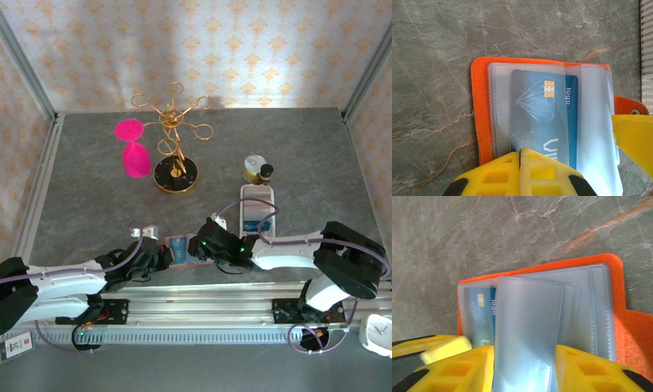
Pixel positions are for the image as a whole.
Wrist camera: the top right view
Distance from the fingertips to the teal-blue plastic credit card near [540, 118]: one inch.
